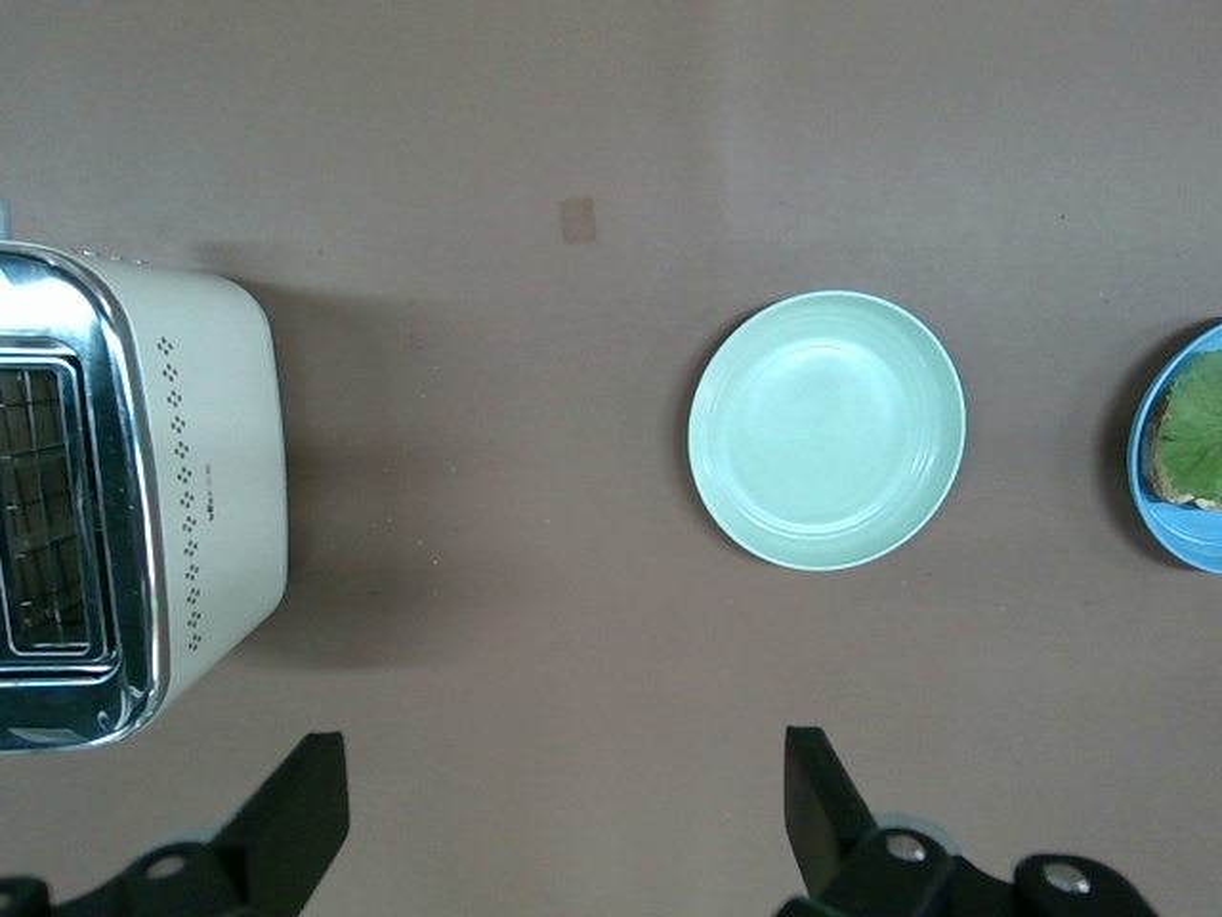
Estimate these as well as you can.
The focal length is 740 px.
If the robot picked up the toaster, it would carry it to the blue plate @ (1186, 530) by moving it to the right in the frame.
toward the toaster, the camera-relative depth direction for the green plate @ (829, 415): closer
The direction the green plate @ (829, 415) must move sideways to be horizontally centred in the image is left.
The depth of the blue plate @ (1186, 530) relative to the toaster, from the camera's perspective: farther.
